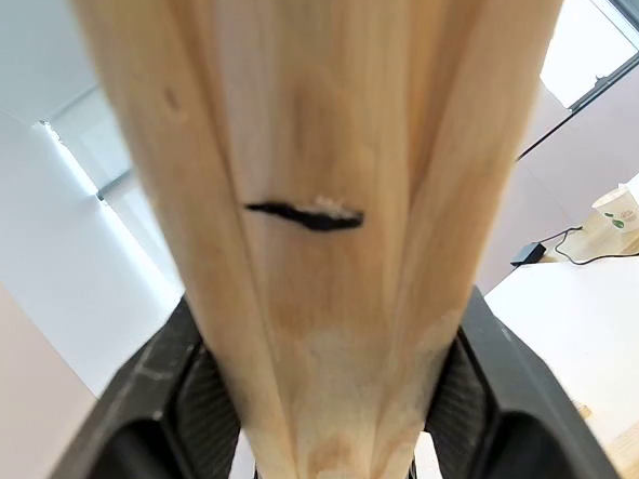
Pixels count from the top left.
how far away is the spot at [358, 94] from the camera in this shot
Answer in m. 0.042 m.
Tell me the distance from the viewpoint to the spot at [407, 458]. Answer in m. 0.076 m.
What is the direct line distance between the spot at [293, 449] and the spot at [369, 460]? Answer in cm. 1.8 cm.
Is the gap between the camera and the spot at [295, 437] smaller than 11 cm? Yes.
